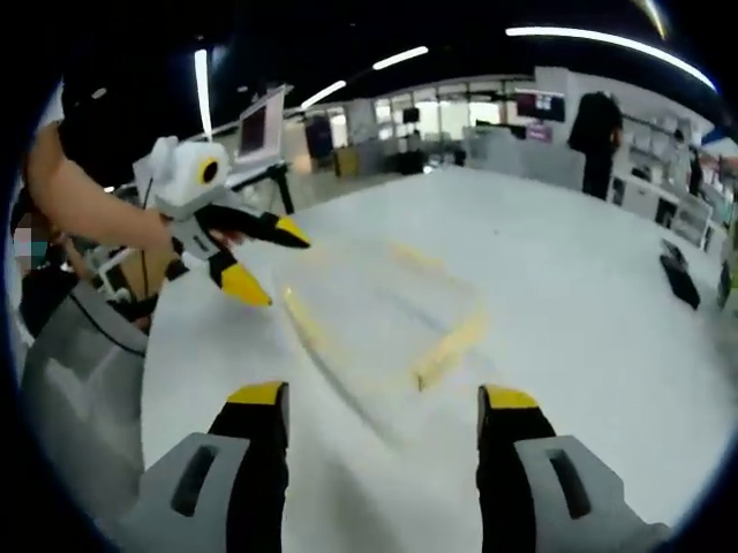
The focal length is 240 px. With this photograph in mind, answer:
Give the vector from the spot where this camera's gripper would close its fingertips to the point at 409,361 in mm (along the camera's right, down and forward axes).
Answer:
(16, 15, 74)

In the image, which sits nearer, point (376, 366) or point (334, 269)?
point (376, 366)

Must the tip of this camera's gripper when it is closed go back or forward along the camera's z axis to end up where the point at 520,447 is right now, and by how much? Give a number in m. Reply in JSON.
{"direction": "back", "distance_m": 0.080}

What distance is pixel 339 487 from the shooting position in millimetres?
116

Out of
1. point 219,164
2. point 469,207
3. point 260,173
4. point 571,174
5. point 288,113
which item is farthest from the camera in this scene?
point 288,113

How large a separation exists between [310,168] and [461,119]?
11.959ft

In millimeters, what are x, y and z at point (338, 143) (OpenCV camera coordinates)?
(-908, -3128, 4953)

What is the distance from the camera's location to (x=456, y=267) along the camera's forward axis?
311 millimetres

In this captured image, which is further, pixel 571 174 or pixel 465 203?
pixel 571 174

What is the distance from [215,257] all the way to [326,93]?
6.635 meters

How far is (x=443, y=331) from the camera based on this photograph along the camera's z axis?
226 millimetres

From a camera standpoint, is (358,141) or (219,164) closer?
(219,164)

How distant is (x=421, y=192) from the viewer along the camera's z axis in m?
0.638

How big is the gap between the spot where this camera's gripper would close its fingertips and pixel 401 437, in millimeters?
59

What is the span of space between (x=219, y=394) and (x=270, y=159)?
26.68 inches

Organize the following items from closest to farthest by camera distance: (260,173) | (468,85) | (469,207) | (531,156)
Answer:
(469,207) → (260,173) → (531,156) → (468,85)

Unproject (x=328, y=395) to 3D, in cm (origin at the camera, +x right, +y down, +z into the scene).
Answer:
(-4.1, 9.5, 18.2)

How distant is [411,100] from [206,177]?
19.980 ft

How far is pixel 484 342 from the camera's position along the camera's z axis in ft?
0.672

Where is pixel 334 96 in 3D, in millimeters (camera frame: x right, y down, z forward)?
(-1080, -4607, 4812)

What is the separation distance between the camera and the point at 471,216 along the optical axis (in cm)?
45.8

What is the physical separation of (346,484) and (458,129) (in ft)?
19.358

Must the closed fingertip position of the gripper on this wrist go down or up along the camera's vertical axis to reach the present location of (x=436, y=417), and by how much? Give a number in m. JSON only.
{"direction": "down", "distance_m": 0.045}

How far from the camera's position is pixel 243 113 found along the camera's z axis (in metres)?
0.669

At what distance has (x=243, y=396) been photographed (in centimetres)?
8.3

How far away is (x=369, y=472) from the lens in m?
0.125

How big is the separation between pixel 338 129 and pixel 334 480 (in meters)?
6.031
